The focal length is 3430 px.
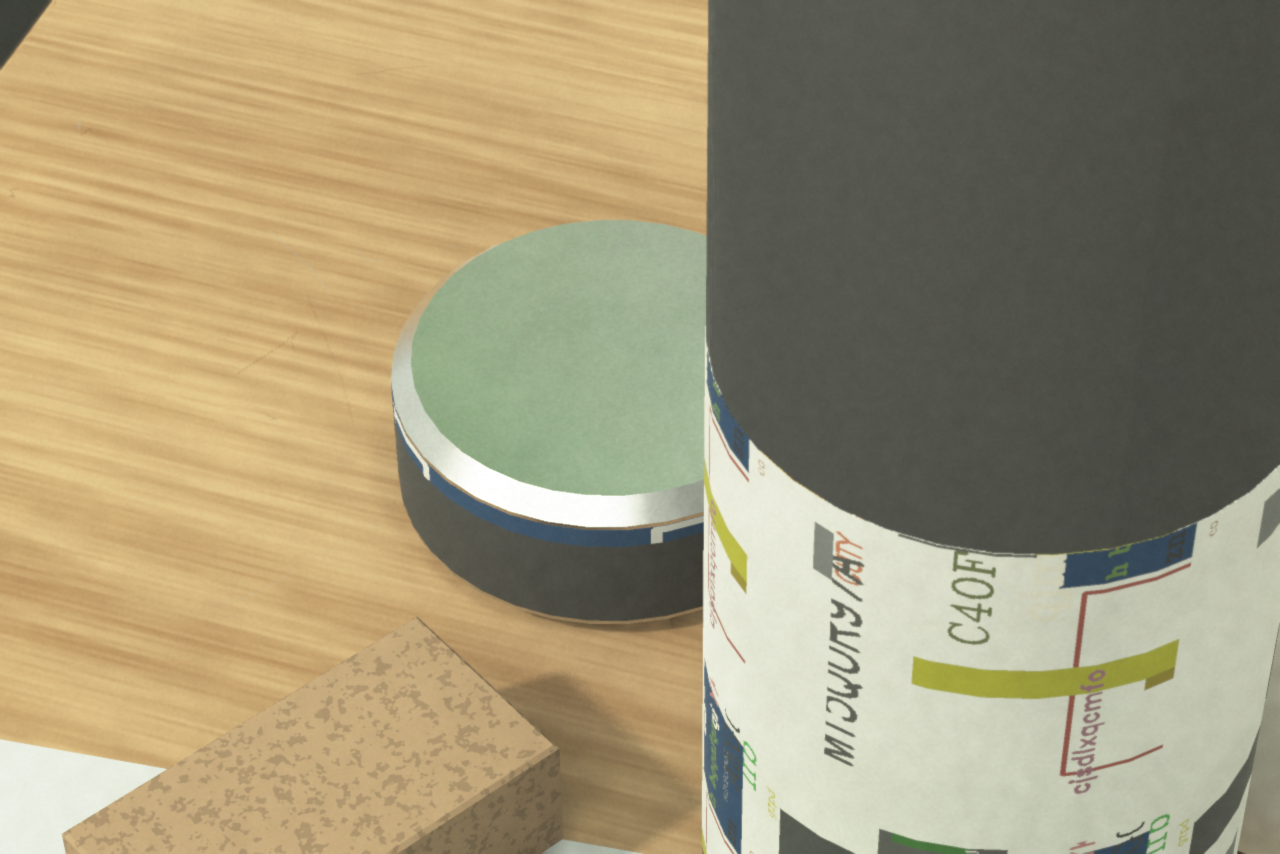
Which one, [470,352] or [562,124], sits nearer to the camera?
[470,352]

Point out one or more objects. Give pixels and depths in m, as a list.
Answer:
- can [562, 421]: 0.648 m

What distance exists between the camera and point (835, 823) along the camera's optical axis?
0.512 meters

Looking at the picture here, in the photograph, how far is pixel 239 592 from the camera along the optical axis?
2.183ft

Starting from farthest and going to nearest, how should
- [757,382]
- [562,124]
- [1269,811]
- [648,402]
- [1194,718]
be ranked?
1. [562,124]
2. [648,402]
3. [1269,811]
4. [1194,718]
5. [757,382]

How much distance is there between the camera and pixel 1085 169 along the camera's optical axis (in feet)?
1.349

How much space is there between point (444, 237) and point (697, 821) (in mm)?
168

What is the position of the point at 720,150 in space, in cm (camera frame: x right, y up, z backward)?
(1.1, 3.6, -45.2)

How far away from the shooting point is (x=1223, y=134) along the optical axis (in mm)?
412

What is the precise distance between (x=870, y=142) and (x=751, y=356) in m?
0.054

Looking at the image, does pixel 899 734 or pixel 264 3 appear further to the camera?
pixel 264 3

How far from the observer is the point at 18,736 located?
64.0 cm

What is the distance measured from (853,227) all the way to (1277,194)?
0.172 ft

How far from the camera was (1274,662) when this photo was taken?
58.1 centimetres

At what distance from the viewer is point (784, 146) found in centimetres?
43.1

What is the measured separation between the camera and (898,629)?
1.559 ft

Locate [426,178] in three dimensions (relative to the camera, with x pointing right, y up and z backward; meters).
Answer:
(-0.047, 0.054, -0.752)

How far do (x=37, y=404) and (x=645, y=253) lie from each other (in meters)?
0.130
